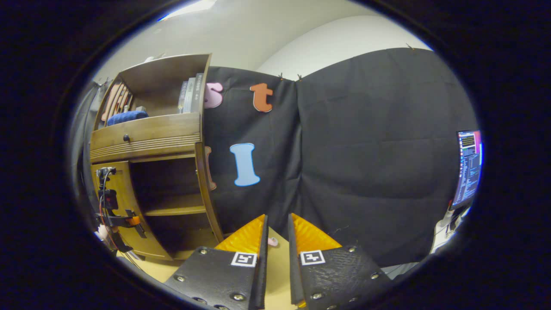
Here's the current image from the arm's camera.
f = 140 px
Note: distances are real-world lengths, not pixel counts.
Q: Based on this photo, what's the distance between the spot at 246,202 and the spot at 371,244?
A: roughly 91.3 centimeters
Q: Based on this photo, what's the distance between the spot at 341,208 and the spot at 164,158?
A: roughly 96.0 centimeters
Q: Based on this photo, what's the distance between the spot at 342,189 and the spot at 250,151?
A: roughly 66.5 centimeters
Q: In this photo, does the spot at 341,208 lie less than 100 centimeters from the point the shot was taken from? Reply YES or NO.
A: YES
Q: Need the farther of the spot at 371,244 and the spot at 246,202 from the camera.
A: the spot at 246,202
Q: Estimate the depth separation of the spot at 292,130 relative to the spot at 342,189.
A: roughly 29.6 centimeters
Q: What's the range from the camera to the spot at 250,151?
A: roughly 93.7 centimeters
